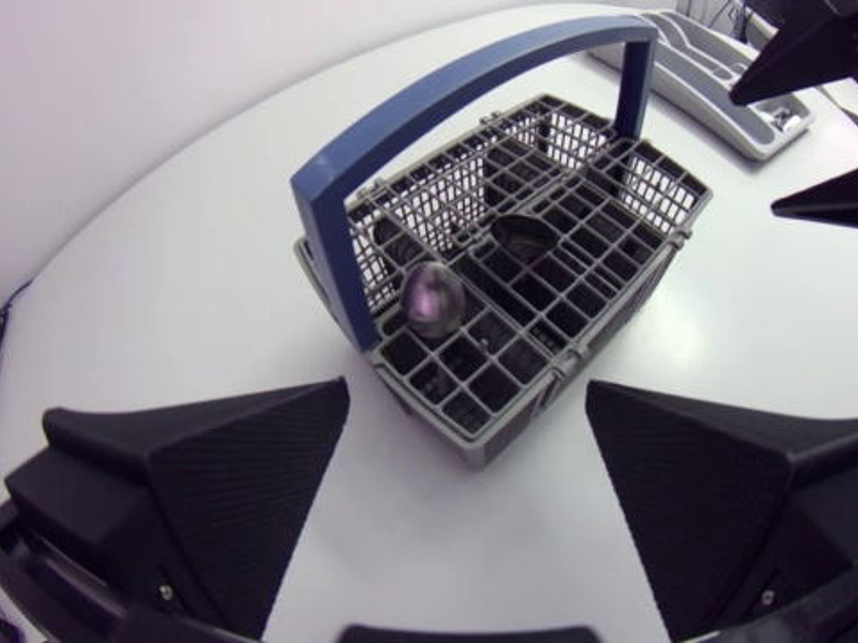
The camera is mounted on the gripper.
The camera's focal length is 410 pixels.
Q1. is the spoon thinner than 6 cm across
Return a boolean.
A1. True

